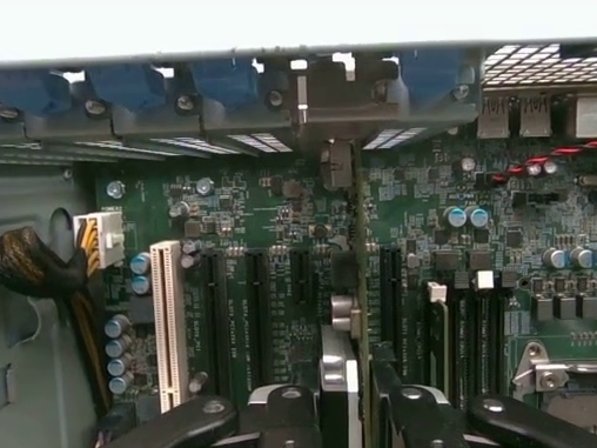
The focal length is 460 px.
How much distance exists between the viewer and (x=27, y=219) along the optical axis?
18.3 cm

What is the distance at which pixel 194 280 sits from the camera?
21.9cm

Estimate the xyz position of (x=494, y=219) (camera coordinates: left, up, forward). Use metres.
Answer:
(-0.090, 0.002, 0.208)

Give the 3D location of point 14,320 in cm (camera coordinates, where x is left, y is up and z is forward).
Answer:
(10.4, -3.5, 17.5)

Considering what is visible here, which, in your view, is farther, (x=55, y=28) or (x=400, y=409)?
(x=400, y=409)

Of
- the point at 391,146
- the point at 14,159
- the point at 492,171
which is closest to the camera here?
the point at 14,159

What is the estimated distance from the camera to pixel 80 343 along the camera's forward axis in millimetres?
214

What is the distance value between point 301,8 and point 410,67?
0.110 feet

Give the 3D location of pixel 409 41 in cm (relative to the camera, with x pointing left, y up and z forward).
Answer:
(-1.5, 2.4, 6.1)

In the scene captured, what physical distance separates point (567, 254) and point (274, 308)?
0.14 metres

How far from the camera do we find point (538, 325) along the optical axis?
0.21 m

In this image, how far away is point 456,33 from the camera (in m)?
0.06

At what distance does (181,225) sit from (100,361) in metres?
0.07

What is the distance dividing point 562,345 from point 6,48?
9.23 inches

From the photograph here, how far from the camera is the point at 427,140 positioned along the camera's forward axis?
0.21 m

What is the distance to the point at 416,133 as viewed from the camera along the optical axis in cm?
13.0

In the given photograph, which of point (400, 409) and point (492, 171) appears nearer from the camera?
point (400, 409)

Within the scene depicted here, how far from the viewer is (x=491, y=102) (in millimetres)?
188

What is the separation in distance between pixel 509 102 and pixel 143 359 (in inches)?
7.98

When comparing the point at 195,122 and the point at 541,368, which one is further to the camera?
the point at 541,368

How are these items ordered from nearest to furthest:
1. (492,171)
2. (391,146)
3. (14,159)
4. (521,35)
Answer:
1. (521,35)
2. (14,159)
3. (391,146)
4. (492,171)

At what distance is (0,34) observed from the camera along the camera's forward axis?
2.50 inches

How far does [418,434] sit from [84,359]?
179mm
